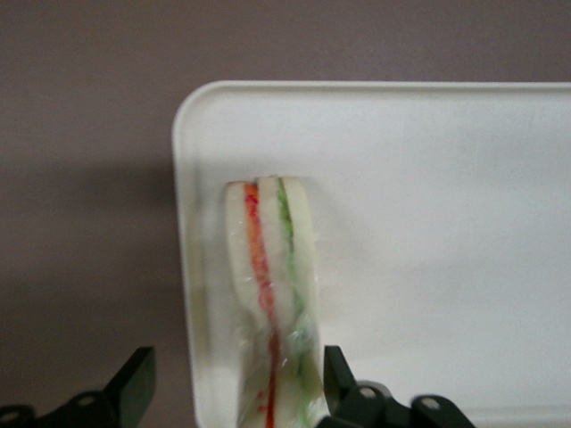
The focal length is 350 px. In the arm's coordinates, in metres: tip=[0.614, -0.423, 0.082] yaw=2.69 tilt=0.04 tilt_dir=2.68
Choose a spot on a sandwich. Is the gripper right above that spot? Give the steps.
Sandwich: at (272, 302)
Where the gripper would land: (262, 329)
Error right in the image ≈ 0.005 m
Error up in the image ≈ 0.011 m
Image right, in the arm's axes = (cos(yaw), sin(yaw)) = (cos(2.69), sin(2.69)) = (-0.900, 0.436)
Image up, in the arm's axes = (-sin(yaw), cos(yaw)) = (-0.436, -0.900)
Move = error right × image right + error up × image up = 0.005 × (-0.900, 0.436) + 0.011 × (-0.436, -0.900) = (-0.009, -0.008) m
Target = tip + move = (0.614, -0.423) + (-0.009, -0.008) = (0.605, -0.431) m
Length of the move = √((-0.009)² + (-0.008)²) = 0.012 m
Lined up (within 0.02 m)? 0.012 < 0.02, so yes
